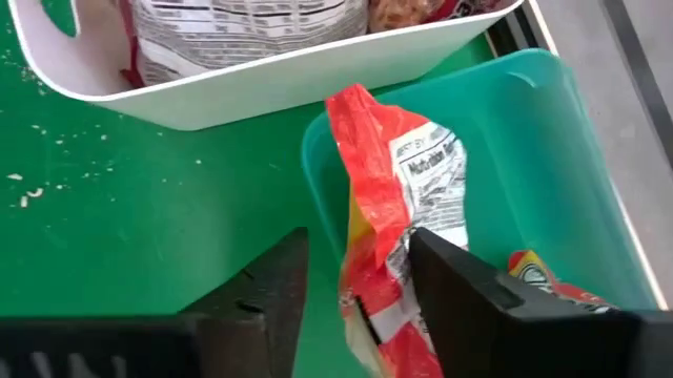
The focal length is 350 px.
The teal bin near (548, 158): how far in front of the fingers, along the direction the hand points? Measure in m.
0.082m
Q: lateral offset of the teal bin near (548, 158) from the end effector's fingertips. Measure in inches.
Right: 4.1in
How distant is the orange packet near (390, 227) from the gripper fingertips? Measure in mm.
17mm
